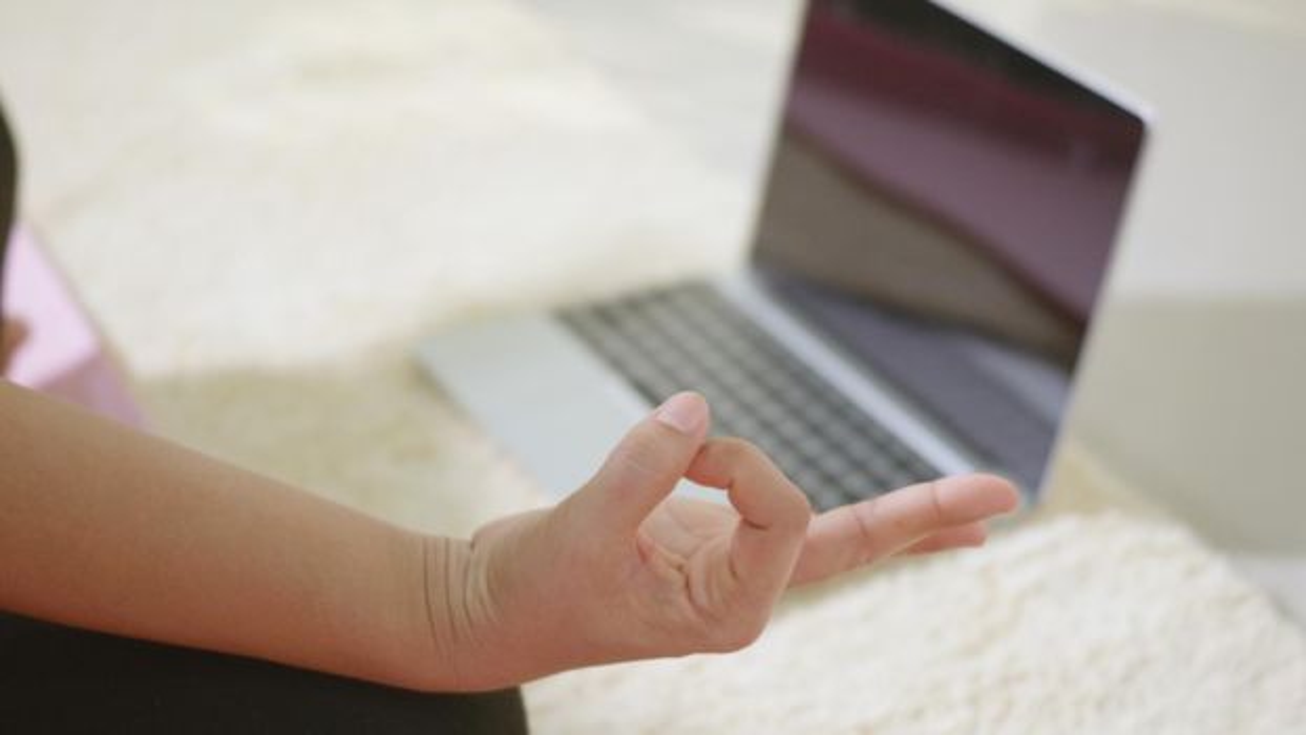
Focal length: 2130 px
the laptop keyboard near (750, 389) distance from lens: 104.8 cm
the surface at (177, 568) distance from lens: 75.0 cm
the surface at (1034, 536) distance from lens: 98.8 cm
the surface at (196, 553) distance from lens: 75.3 cm
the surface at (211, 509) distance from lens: 76.1 cm
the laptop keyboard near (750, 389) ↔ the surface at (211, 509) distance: 35.5 cm
